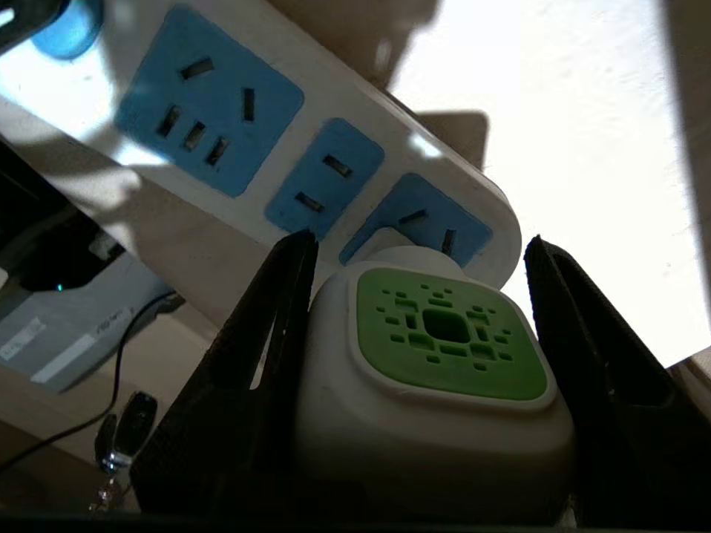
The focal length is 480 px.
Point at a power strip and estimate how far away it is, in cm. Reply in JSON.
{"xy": [228, 132], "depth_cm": 13.4}
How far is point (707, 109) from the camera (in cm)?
17.7
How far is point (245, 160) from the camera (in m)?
0.138
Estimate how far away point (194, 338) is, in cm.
113.5
